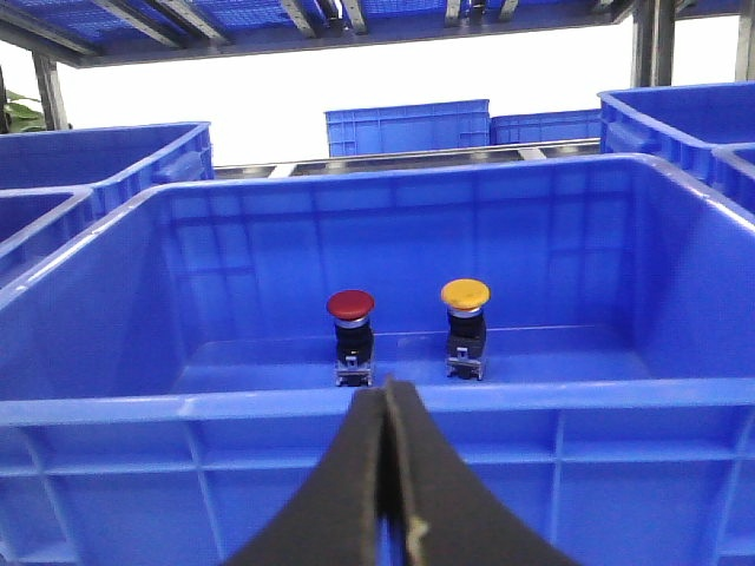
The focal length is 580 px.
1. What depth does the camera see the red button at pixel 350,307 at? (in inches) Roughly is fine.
approx. 18 in
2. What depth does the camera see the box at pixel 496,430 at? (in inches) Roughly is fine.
approx. 8 in
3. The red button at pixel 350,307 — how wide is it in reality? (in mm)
approx. 37 mm
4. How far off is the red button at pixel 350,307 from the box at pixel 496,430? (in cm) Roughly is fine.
approx. 25 cm
